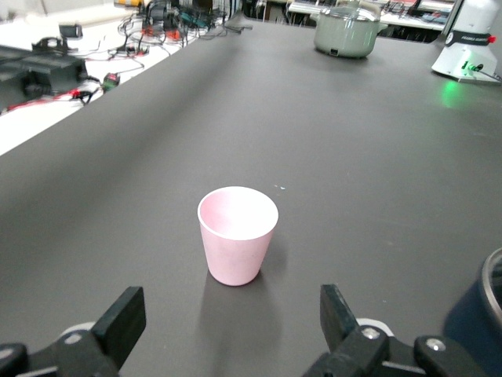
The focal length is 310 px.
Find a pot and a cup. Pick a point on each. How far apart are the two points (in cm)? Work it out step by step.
Pot: pixel (347, 31), depth ≈ 112.5 cm
Cup: pixel (238, 216), depth ≈ 32.9 cm
Difference in the image plane ≈ 72.6 cm
Depth difference = 112.5 - 32.9 = 79.6 cm
Total distance = √(difference in the image plane² + depth difference²) = √(72.6² + 79.6²) = 107.7 cm
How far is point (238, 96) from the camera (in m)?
0.756
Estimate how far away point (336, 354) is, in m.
0.090
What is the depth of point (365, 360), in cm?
9.2
